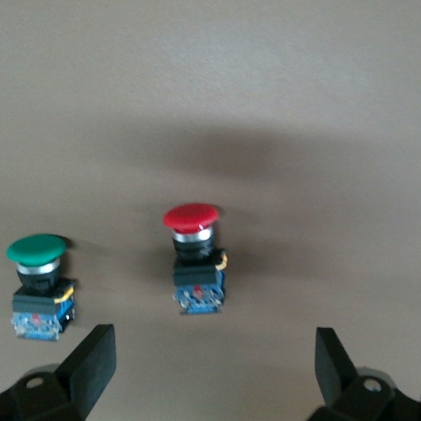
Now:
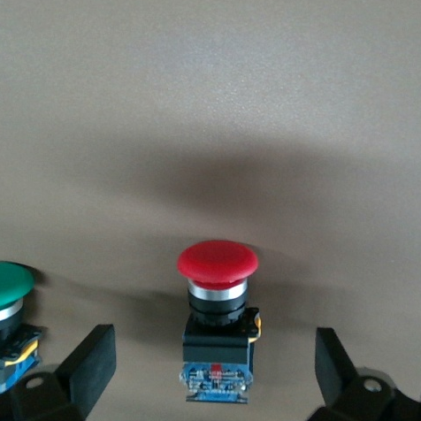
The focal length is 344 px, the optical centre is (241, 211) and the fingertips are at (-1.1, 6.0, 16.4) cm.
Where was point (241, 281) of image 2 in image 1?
[206, 227]
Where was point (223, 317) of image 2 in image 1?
[197, 253]
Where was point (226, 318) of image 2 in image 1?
[200, 254]
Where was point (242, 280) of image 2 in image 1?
[208, 226]
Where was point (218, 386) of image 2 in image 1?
[200, 302]
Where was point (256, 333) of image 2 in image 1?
[221, 263]
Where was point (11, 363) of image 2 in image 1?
[58, 301]
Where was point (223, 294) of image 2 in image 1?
[195, 237]
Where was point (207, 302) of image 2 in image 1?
[185, 244]
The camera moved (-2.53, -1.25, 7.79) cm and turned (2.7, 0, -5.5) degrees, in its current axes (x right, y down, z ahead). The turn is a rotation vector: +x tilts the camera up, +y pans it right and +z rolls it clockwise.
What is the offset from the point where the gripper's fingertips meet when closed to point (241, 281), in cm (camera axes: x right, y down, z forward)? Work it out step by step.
Match in image 1: (206, 227)
Lens distortion: small
Corrected for the turn = (206, 227) rotated by (-2.7, 0, 5.5) degrees = (204, 240)
Shift in y = 240 − 281 = -41 px
Pixels from centre = 240 − 211 = 29 px
Depth = (focal length × move down − pixels from centre × move ahead) / shift = (344 × (-1.25) − 29 × 7.79) / (-41) = (-430 − 225.91) / (-41) = -655.91 / (-41) = 16.0 cm
Right of the camera = (x − centre x) × depth / focal length = (241 − 241) × 16.0 / 344 = 0.0 cm
Down from the camera = (y − centre y) × depth / focal length = (281 − 211) × 16.0 / 344 = 3.3 cm
Offset = (right, down, depth) − fingertips = (0.0, 3.3, 16.0) − (-1.1, 6.0, 16.4) = (1.1, -2.7, -0.4) cm
Is that point where the fingertips would close? no
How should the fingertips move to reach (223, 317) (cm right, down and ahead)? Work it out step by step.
Match in image 1: (197, 253)
Lens distortion: small
Corrected for the turn = (197, 253) rotated by (-2.7, 0, 5.5) degrees = (192, 265)
Shift in y = 265 − 317 = -52 px
Pixels from centre = 265 − 211 = 54 px
Depth = (focal length × move down − pixels from centre × move ahead) / shift = (344 × (-1.25) − 54 × 7.79) / (-52) = (-430 − 420.66) / (-52) = -850.66 / (-52) = 16.4 cm
Right of the camera = (x − centre x) × depth / focal length = (223 − 241) × 16.4 / 344 = -0.9 cm
Down from the camera = (y − centre y) × depth / focal length = (317 − 211) × 16.4 / 344 = 5.1 cm
Offset = (right, down, depth) − fingertips = (-0.9, 5.1, 16.4) − (-1.1, 6.0, 16.4) = (0.2, -0.9, 0.0) cm
Is that point where the fingertips would close? yes
